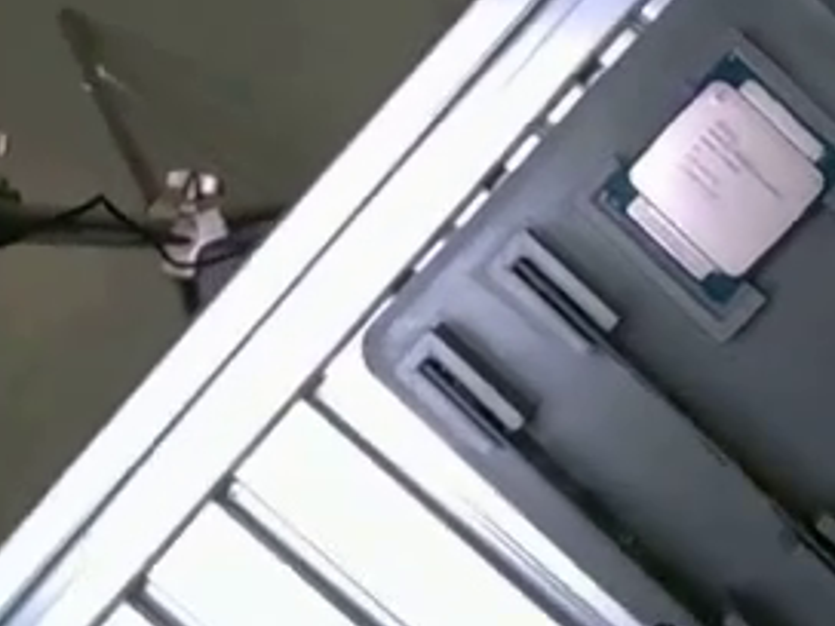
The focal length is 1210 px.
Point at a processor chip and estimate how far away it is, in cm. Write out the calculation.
Pixel: (729, 179)
Edge pixels: (663, 249), (788, 114)
Apparent size = √((788 - 663)² + (249 - 114)²) = 184 px
Physical size ≈ 4.9 cm
Distance from the camera = focal length · physical size / apparent size = 1210 · 4.9 / 184 = 32.2 cm
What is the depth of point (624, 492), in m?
0.337
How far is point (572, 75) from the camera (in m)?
0.342
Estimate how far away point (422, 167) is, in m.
0.345
